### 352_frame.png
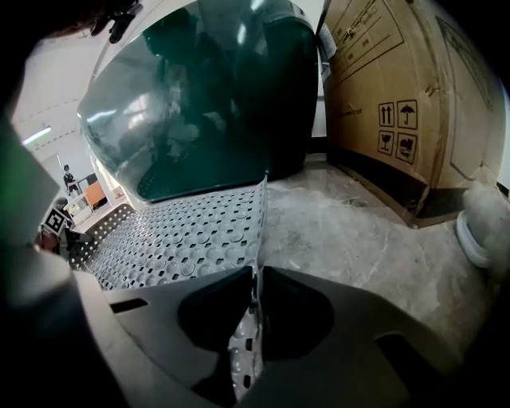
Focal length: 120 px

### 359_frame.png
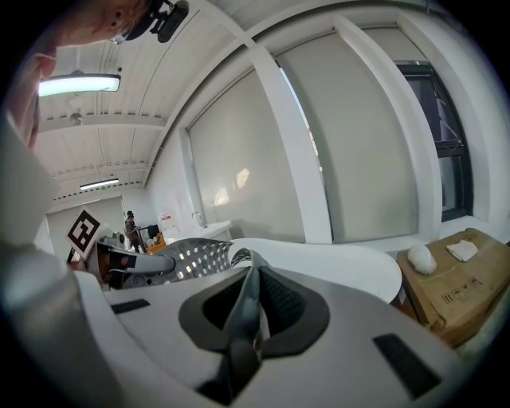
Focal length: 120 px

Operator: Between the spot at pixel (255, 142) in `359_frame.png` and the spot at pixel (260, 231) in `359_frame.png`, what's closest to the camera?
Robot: The spot at pixel (255, 142) in `359_frame.png`, it seems.
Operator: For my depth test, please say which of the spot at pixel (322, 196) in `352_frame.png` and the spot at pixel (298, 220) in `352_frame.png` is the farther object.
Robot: the spot at pixel (322, 196) in `352_frame.png`
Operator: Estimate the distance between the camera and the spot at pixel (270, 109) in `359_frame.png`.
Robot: Somewhere near 101 centimetres.
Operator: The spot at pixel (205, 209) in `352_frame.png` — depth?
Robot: Approximately 26 centimetres.
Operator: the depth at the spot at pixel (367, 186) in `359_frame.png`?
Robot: 75 centimetres or so.
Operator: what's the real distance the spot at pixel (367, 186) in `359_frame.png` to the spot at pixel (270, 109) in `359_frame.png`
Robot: They're about 113 centimetres apart.
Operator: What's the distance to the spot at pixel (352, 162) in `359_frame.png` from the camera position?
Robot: Close to 78 centimetres.
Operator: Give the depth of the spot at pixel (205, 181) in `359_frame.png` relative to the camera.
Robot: Around 173 centimetres.
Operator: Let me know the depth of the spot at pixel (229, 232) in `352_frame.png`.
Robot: The camera is 19 centimetres from the spot at pixel (229, 232) in `352_frame.png`.
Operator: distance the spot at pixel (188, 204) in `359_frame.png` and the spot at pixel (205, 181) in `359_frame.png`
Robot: About 51 centimetres, straight-line.
